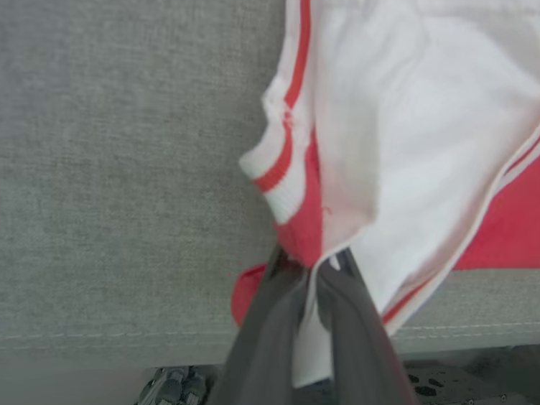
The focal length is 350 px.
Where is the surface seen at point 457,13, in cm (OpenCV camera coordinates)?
(7.9, -8.0, 14.0)

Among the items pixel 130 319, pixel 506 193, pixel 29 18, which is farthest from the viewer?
pixel 506 193

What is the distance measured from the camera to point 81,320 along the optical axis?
0.439ft

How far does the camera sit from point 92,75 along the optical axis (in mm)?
121

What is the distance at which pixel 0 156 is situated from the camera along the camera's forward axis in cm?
11.9

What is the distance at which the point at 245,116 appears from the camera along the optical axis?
0.427 feet

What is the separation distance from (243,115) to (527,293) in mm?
170

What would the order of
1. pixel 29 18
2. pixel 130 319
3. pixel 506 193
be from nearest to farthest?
pixel 29 18, pixel 130 319, pixel 506 193

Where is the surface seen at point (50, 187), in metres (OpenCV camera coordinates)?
(-0.073, -0.005, 0.122)

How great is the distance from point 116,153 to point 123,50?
35 millimetres

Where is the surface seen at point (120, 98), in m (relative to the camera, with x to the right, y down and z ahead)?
(-0.051, -0.036, 0.123)

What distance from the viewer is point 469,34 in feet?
0.468

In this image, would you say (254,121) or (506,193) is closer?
(254,121)

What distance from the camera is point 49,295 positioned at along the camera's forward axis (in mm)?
130

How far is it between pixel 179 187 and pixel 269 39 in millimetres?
64

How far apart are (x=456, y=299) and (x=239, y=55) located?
0.149m

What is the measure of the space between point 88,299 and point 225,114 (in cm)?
8.4

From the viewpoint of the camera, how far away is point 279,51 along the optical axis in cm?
13.0

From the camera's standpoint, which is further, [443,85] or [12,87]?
[443,85]

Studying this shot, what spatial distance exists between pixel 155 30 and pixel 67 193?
6.3 cm

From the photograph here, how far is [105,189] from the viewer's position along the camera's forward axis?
4.92 inches

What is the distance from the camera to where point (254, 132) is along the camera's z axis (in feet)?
0.433
